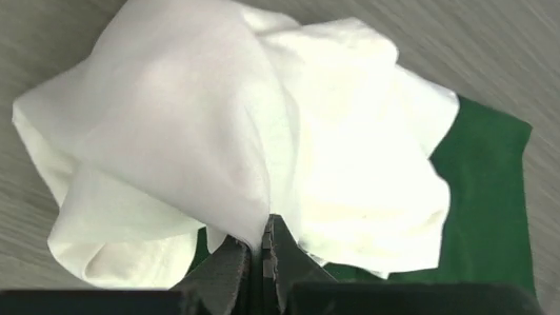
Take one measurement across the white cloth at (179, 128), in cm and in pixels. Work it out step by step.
True size ≈ 28.1 cm
Opposite edges: (17, 128), (447, 128)
Apparent size = 447 - 17 = 430 px
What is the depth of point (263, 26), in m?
0.23
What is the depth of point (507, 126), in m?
0.36
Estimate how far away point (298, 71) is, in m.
0.23
